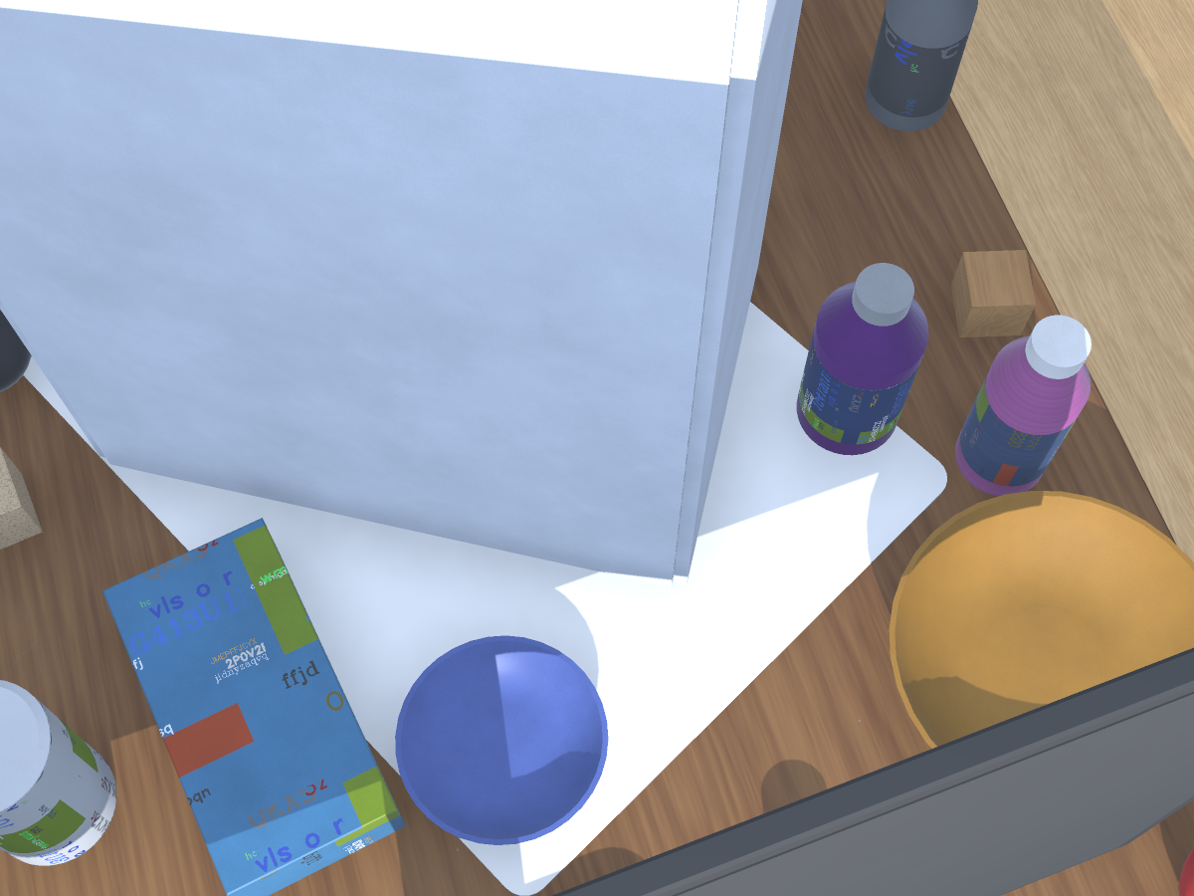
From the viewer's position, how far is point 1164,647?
881 millimetres

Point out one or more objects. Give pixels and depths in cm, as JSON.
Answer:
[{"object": "bottle", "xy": [1026, 407], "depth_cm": 84.2}, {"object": "box", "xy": [252, 713], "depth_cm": 83.6}]

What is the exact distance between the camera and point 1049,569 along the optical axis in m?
0.905

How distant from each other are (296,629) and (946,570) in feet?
1.164

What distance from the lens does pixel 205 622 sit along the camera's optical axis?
857 mm

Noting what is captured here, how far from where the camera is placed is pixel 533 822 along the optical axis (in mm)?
839

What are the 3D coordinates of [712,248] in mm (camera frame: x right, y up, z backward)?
(42, 73, -590)

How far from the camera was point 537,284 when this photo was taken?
0.636m

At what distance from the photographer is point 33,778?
2.443 ft

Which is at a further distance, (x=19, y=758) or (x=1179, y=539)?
(x=1179, y=539)

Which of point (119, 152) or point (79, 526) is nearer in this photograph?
point (119, 152)

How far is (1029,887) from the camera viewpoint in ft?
2.754

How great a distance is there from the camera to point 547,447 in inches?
30.50

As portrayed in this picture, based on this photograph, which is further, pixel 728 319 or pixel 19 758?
pixel 19 758

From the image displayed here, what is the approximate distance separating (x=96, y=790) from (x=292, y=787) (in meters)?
0.100

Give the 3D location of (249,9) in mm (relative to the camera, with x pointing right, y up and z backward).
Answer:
(-112, 141, -520)

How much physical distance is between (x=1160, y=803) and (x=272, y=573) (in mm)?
473

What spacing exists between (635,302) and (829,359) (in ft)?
0.831
